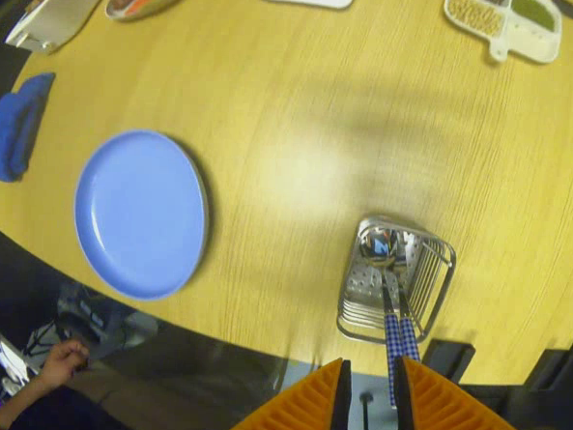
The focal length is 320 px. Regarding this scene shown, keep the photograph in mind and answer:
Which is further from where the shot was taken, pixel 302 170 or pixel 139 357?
pixel 139 357

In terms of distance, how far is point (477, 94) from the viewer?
0.28m

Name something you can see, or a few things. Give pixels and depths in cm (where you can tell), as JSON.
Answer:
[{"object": "wooden counter", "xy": [349, 123], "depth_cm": 31.1}, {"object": "blue plate", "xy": [141, 215], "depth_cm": 36.4}, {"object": "wire cutlery holder", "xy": [394, 277]}]

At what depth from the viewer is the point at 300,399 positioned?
0.330 feet

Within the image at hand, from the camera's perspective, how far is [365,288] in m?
0.31

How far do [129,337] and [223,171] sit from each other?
1.34 meters

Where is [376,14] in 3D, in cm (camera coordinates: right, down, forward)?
(8.2, -27.5, 29.3)

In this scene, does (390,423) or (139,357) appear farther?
(390,423)

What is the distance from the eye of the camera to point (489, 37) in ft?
0.84

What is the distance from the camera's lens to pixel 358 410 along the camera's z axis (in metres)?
1.10

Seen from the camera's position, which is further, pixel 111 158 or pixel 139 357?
pixel 139 357

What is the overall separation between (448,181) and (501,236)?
0.310 feet

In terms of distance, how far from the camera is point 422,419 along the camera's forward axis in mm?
76

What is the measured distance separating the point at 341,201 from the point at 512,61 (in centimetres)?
28.5

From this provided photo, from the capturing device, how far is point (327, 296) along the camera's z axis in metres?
0.33

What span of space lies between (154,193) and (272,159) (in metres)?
0.15

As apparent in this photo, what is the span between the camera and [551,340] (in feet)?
0.91

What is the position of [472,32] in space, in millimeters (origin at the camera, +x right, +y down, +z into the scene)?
(191, -256, 265)
